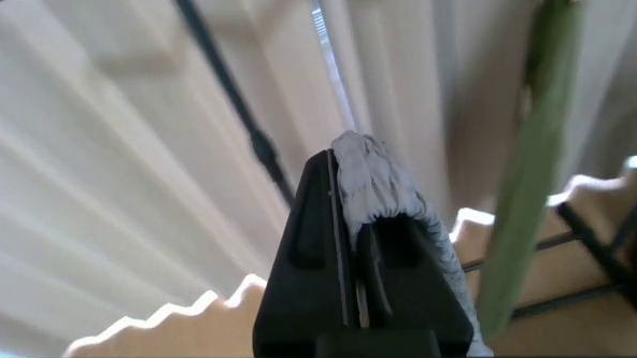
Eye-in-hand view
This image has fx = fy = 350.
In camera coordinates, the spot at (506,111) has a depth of 0.846 meters.
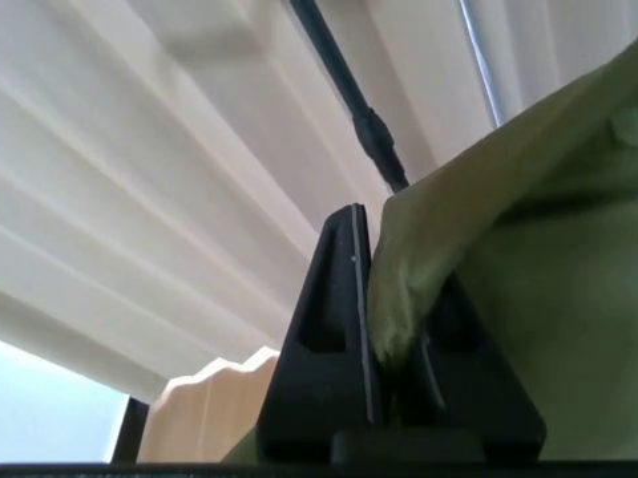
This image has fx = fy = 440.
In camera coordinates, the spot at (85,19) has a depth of 0.580 meters.
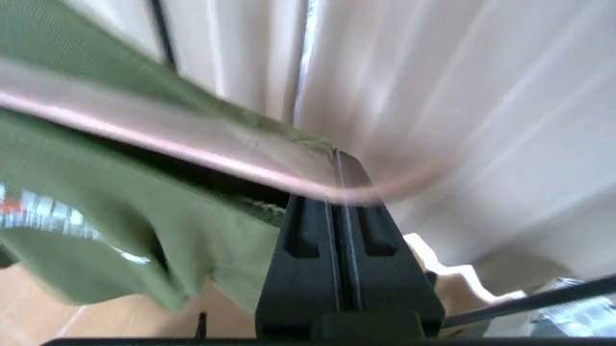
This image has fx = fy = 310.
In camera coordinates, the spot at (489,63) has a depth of 0.514 meters.
